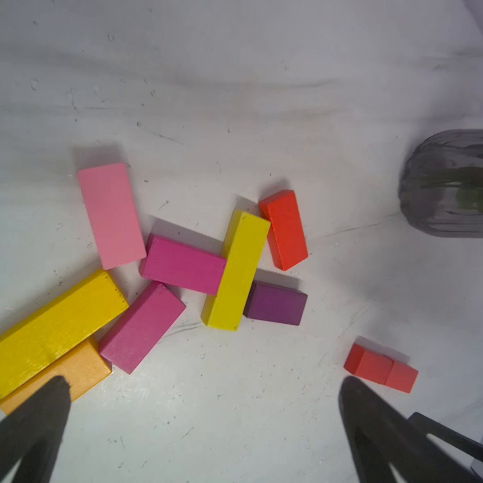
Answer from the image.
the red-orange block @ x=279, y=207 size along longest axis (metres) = 0.061
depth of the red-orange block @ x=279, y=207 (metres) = 0.219
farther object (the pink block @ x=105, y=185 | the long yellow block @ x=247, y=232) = long yellow block
